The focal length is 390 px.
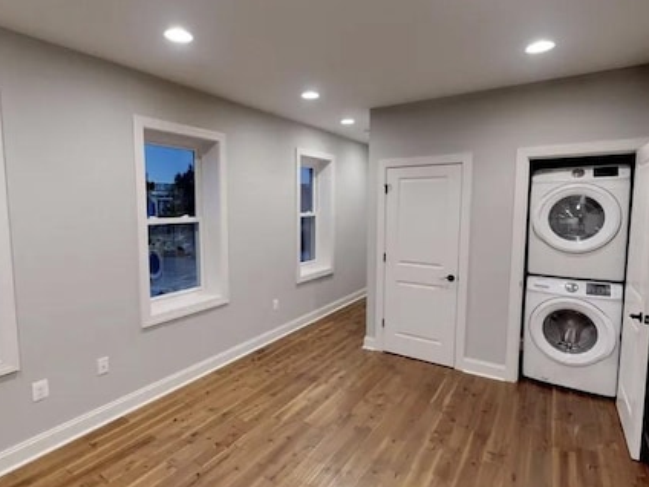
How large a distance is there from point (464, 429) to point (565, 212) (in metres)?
1.87

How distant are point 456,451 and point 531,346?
4.39 ft

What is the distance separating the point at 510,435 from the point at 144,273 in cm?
276

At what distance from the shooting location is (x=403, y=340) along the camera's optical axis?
154 inches

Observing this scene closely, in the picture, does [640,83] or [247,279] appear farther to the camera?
[247,279]

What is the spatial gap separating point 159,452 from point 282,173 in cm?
283

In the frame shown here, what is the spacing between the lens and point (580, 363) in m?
3.14

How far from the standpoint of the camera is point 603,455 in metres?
2.44

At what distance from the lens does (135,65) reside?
264 centimetres

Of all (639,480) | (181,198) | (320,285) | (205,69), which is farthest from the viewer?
(320,285)

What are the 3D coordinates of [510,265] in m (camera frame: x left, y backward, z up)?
(-1.53, -3.33, -0.18)

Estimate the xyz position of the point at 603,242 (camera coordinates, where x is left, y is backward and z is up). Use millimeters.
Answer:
(-2069, -3014, 9)

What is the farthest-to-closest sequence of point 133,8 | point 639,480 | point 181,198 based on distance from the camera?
point 181,198, point 639,480, point 133,8

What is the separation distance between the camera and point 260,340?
4.10 m

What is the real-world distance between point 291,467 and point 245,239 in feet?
7.00

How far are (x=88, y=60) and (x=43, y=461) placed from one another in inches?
96.4

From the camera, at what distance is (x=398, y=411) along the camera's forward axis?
2.92 metres

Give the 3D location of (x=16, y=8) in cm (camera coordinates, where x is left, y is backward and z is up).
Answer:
(151, -185, 115)

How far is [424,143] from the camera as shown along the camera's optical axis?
3.62 metres

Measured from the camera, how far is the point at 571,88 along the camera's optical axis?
3023 millimetres

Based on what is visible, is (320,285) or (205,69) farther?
(320,285)

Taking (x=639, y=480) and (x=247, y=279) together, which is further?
(x=247, y=279)

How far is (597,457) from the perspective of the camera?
2.42m
